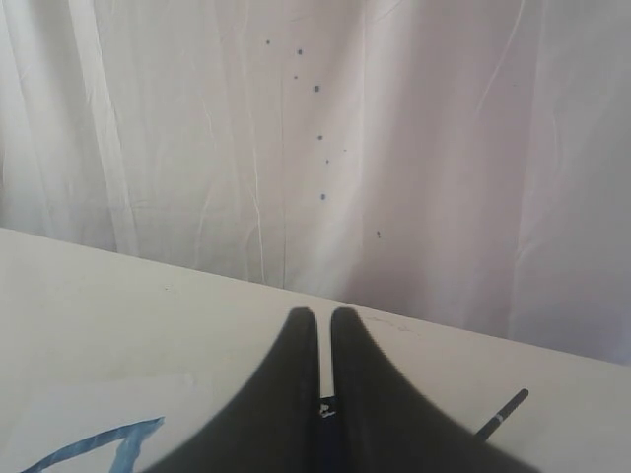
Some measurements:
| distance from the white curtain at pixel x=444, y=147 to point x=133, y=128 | 63.5cm. |
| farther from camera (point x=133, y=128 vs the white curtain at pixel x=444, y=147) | Point x=133, y=128. |
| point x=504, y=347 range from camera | 71.3cm. |
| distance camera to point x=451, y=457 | 6.0cm. |
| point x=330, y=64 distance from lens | 78.1cm. |
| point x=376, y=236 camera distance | 83.0cm. |
